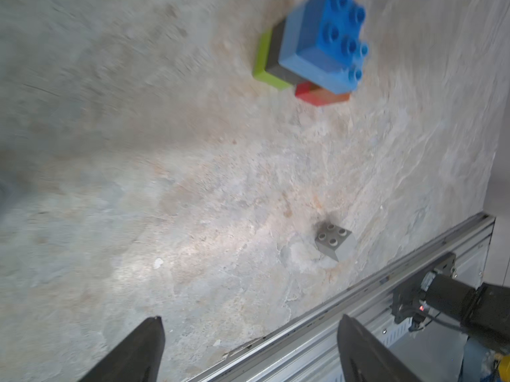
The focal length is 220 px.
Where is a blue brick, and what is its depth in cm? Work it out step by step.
Position in the image: (332, 17)
Endpoints: (302, 24), (358, 35)
Apparent size = sqrt((358 - 302)^2 + (35 - 24)^2) = 57 px
Real size ≈ 3.5 cm
Depth = focal length * real size / apparent size = 220 * 3.5 / 57 = 13.5 cm
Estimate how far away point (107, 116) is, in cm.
14.7
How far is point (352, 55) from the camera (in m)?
0.136
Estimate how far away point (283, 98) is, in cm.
20.6
